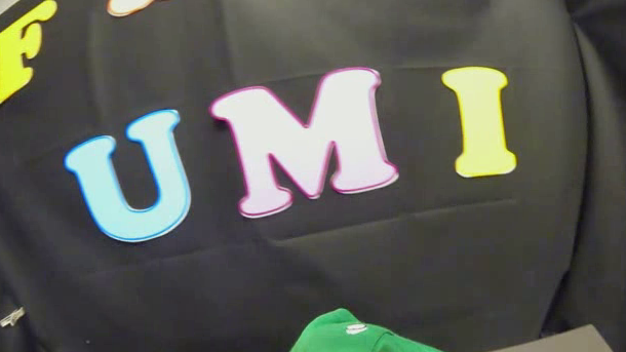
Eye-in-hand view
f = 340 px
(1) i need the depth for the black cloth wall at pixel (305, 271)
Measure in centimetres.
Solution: I'd estimate 75.2 centimetres.
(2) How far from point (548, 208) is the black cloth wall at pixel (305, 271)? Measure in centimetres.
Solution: approx 66.5 centimetres
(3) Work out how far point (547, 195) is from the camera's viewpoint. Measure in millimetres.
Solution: 721 millimetres from the camera.
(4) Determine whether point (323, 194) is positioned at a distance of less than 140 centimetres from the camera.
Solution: Yes.
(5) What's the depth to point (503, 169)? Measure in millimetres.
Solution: Depth: 715 millimetres.
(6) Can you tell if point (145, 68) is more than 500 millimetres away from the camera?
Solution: Yes.
